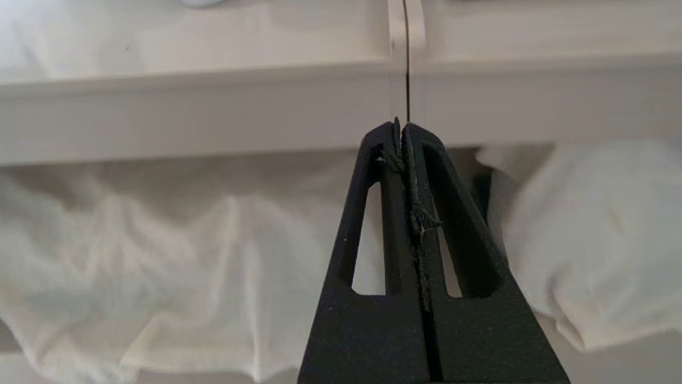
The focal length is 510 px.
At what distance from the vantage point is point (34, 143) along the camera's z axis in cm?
54.3

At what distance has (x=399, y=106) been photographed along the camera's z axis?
1.613ft

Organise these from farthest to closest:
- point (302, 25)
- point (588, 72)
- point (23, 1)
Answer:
point (23, 1), point (302, 25), point (588, 72)

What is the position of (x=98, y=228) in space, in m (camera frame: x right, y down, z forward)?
(-0.368, 0.054, 0.790)

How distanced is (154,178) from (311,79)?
426mm

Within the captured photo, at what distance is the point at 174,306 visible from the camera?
825 mm

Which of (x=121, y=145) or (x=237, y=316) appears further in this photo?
(x=237, y=316)

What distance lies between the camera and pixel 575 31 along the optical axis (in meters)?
0.46

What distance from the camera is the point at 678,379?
2.679ft

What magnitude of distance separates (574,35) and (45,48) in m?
0.53

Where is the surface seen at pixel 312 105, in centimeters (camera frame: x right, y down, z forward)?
(-2.7, -8.5, 49.2)

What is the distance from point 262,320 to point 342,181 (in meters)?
0.24

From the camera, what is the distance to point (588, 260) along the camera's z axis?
0.73 meters

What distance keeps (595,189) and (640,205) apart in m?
0.07

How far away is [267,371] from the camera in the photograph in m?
0.80

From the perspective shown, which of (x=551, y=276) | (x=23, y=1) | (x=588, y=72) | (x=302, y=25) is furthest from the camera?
(x=551, y=276)

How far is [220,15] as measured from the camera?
1.838 feet

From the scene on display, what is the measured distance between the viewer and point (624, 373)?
81.0 cm

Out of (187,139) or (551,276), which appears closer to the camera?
(187,139)

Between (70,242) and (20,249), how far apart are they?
3.50 inches

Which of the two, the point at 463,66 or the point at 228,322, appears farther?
the point at 228,322

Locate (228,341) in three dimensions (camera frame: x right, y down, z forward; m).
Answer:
(-0.174, 0.229, 0.806)

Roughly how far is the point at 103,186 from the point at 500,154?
1.970ft
